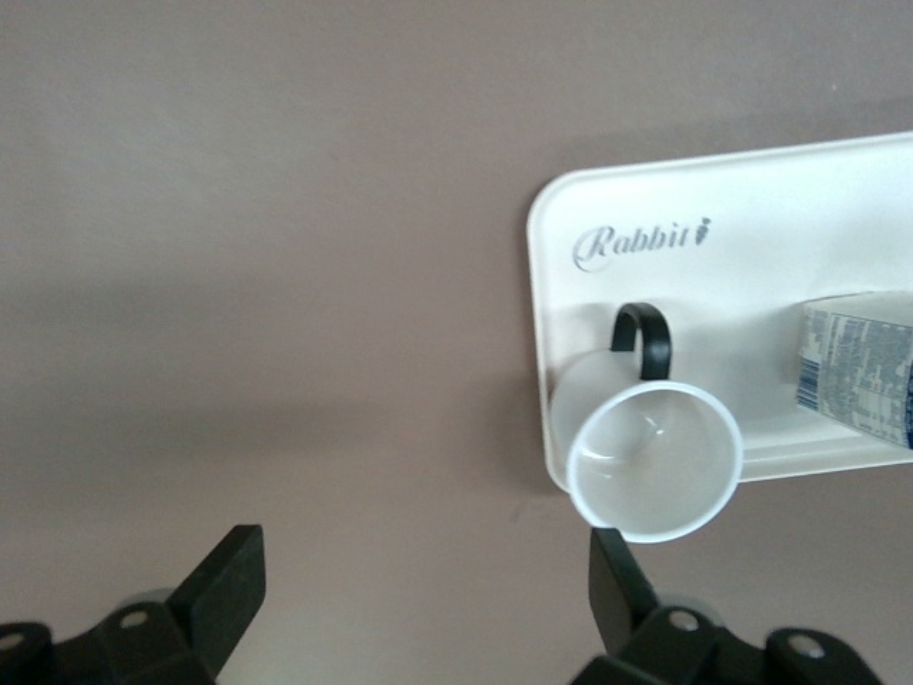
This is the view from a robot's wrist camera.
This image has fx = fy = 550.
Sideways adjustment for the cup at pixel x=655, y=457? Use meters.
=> Right by 0.142 meters
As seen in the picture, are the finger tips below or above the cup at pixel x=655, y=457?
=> Below
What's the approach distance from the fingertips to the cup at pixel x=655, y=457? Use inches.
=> 8.2 inches
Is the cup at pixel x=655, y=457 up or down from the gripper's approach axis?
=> Down
